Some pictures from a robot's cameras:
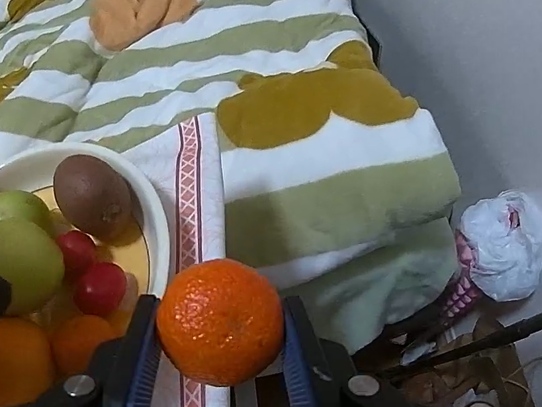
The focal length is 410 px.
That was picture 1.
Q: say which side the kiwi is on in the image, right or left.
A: Left.
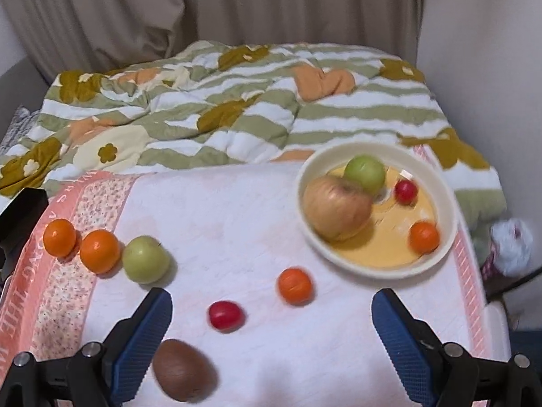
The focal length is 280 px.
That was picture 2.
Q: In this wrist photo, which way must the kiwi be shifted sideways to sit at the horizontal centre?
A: Right.
